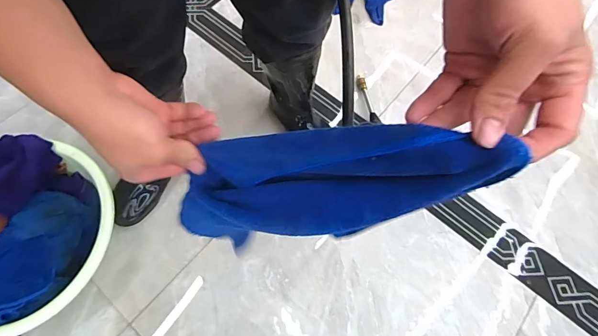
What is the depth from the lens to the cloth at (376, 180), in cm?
31.1
